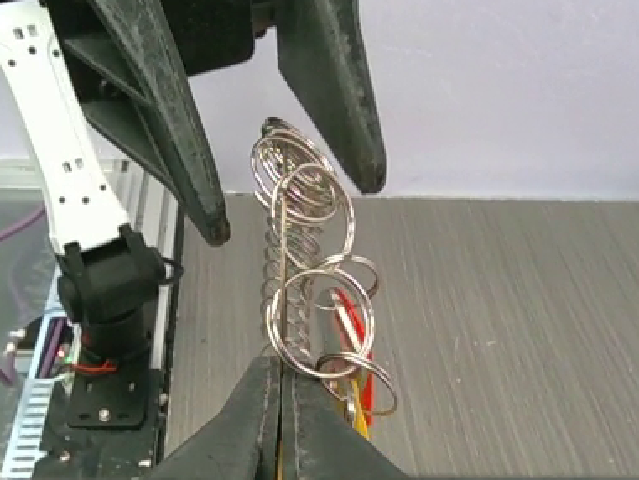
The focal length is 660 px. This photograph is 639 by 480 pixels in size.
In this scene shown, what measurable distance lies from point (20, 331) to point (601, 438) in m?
0.582

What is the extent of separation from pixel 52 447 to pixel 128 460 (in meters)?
0.068

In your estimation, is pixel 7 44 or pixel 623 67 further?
pixel 623 67

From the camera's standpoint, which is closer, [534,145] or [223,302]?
[223,302]

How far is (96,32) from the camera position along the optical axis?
0.187 m

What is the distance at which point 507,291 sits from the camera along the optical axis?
762 millimetres

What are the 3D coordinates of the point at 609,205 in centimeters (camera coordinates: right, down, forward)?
(38.9, -4.5, 90.4)

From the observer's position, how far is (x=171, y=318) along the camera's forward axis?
2.254ft

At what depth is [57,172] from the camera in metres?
0.518

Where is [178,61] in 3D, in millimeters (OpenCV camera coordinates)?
(-34, -43, 160)

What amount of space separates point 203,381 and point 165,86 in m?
0.509

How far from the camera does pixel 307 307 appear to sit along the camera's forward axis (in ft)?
0.431

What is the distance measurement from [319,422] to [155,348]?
57.7cm

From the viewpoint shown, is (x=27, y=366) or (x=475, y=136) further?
(x=475, y=136)

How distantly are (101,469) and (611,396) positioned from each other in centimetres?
49.6

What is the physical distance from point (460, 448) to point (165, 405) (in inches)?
10.97

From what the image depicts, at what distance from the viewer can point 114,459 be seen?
556 millimetres

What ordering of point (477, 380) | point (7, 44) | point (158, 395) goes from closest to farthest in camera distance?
point (7, 44)
point (158, 395)
point (477, 380)

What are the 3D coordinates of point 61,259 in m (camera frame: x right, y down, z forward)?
(-0.213, 0.016, 0.535)

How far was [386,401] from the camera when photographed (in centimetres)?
63.1

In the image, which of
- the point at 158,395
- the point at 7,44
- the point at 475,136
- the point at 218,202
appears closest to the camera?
the point at 218,202

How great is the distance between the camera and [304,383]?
122 millimetres

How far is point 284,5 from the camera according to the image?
0.641 ft
